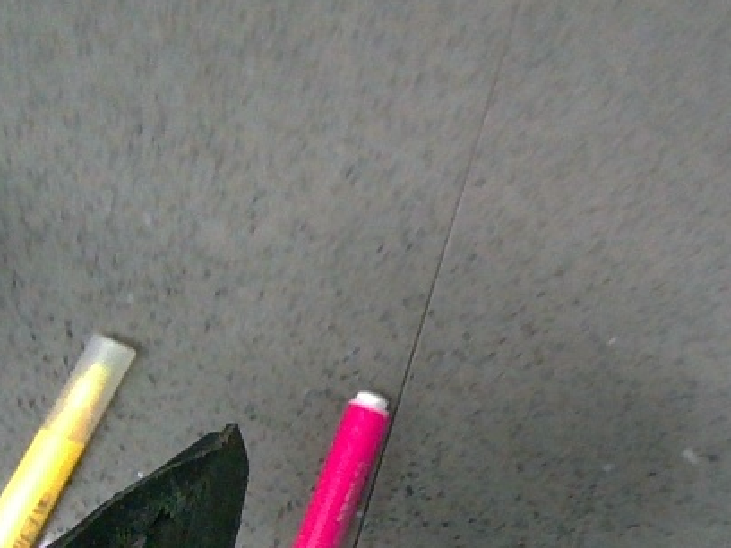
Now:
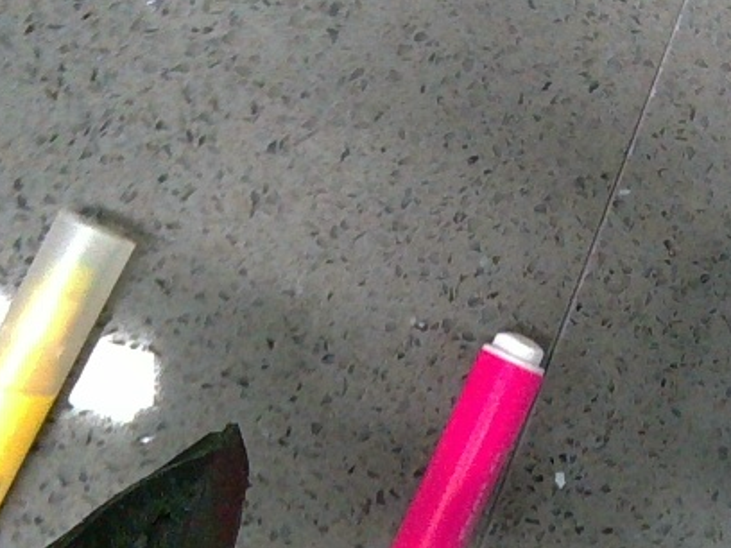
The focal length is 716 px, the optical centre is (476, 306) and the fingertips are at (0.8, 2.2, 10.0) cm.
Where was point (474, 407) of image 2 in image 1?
[344, 437]
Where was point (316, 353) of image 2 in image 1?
[246, 414]
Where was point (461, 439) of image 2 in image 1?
[337, 460]
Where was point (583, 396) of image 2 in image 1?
[419, 434]
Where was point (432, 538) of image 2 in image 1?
[322, 527]
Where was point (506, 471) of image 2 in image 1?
[371, 484]
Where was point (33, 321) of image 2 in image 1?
[76, 395]
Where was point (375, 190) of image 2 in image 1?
[280, 314]
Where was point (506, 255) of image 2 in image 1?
[362, 347]
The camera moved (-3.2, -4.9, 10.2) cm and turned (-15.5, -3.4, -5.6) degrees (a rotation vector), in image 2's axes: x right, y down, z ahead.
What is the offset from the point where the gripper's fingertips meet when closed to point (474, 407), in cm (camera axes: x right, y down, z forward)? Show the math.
In image 1: (344, 437)
Lens distortion: small
Without the rotation = (344, 437) rotated by (15.5, 3.4, 5.6) degrees = (386, 230)
Parallax in y = 230 - 407 = -177 px
Pixels from centre = 230 - 306 = -76 px
Depth = (focal length × move down - pixels from centre × move ahead) / parallax = (716 × (-4.9) - (-76) × 10.2) / (-177) = (-3508.4 - (-775.2)) / (-177) = -2733.2 / (-177) = 15.4 cm
Right of the camera = (x - centre x) × depth / focal length = (474 - 476) × 15.4 / 716 = 0.0 cm
Down from the camera = (y - centre y) × depth / focal length = (407 - 306) × 15.4 / 716 = 2.2 cm
Offset = (right, down, depth) - fingertips = (0.0, 2.2, 15.4) - (0.8, 2.2, 10.0) = (-0.8, 0.0, 5.4) cm
Is that point where the fingertips would close? no
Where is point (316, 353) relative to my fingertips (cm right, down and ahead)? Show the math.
In image 1: (246, 414)
Lens distortion: small
Without the rotation = (246, 414) rotated by (15.5, 3.4, 5.6) degrees = (292, 199)
Parallax in y = 199 - 353 = -154 px
Pixels from centre = 199 - 306 = -107 px
Depth = (focal length × move down - pixels from centre × move ahead) / parallax = (716 × (-4.9) - (-107) × 10.2) / (-154) = (-3508.4 - (-1091.4)) / (-154) = -2417 / (-154) = 15.7 cm
Right of the camera = (x - centre x) × depth / focal length = (316 - 476) × 15.7 / 716 = -3.5 cm
Down from the camera = (y - centre y) × depth / focal length = (353 - 306) × 15.7 / 716 = 1.0 cm
Offset = (right, down, depth) - fingertips = (-3.5, 1.0, 15.7) - (0.8, 2.2, 10.0) = (-4.3, -1.2, 5.7) cm
Is that point where the fingertips would close? no
